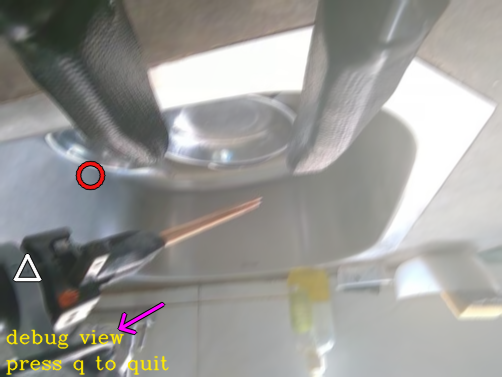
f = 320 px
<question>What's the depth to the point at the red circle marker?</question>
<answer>50.3 cm</answer>
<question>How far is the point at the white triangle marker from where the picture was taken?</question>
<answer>19.4 cm</answer>
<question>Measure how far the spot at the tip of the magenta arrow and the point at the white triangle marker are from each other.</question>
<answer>46.4 cm</answer>
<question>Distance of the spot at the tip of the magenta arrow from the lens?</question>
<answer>59.4 cm</answer>
